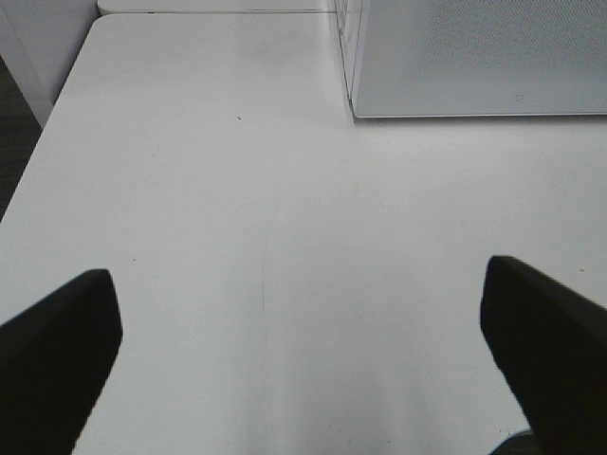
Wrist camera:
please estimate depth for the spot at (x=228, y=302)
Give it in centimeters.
Approximately 39.5 cm.

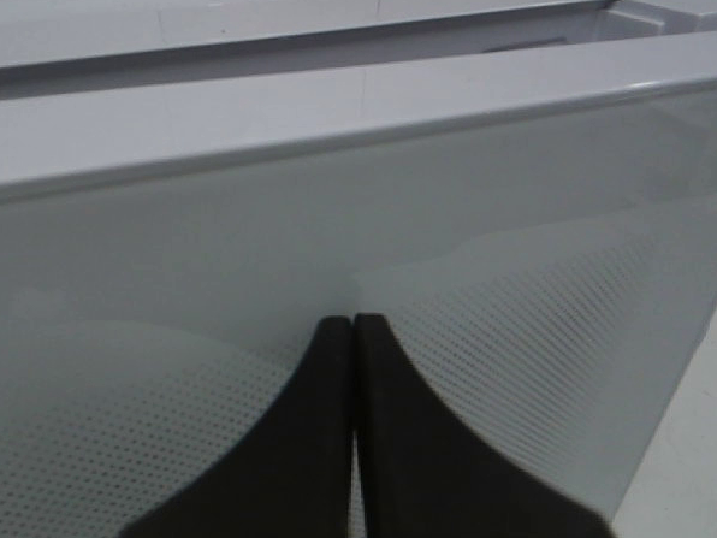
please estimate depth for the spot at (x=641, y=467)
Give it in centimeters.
Approximately 35.2 cm.

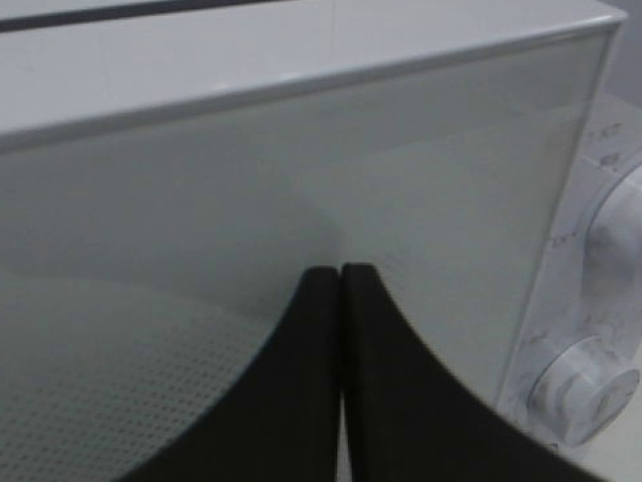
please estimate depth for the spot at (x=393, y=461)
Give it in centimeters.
Approximately 6.4 cm.

